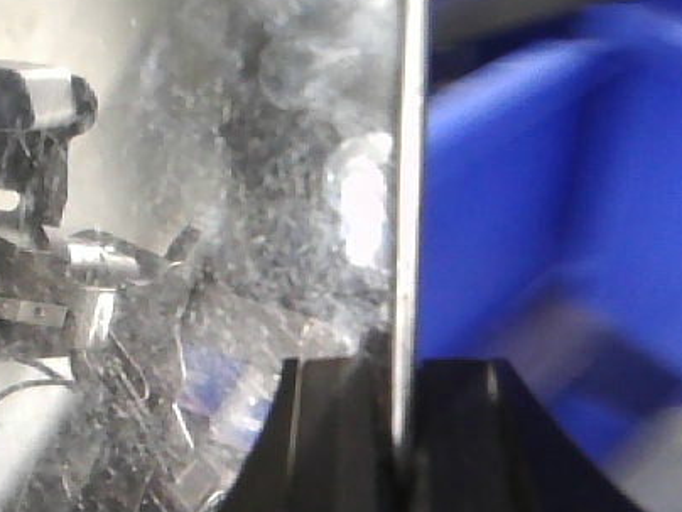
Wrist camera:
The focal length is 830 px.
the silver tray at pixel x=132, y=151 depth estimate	7 in.
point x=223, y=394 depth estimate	6 in.
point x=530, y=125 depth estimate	14 in.
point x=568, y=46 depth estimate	14 in.
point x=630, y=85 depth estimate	14 in.
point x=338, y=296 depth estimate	6 in.
